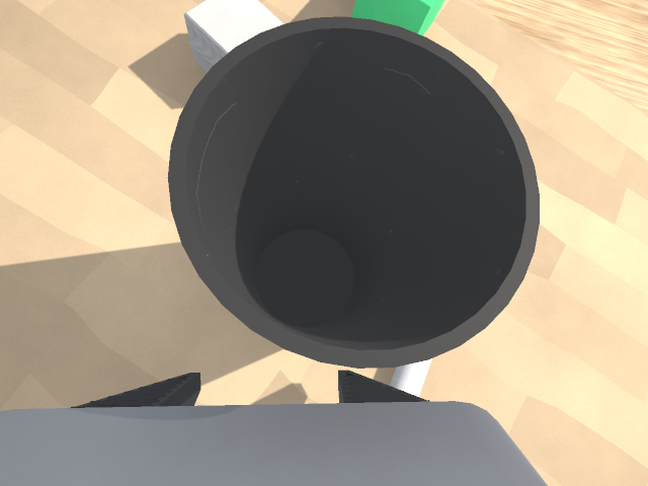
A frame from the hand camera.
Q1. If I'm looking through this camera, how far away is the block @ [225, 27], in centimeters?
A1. About 18.0 cm

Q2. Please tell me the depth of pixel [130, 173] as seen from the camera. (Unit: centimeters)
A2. About 18.8 cm

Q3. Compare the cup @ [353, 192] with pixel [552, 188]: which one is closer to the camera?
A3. The cup @ [353, 192]

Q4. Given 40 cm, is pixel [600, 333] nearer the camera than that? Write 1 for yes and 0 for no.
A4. 1

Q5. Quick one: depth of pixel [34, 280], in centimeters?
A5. About 17.0 cm

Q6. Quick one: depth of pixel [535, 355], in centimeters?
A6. About 19.4 cm

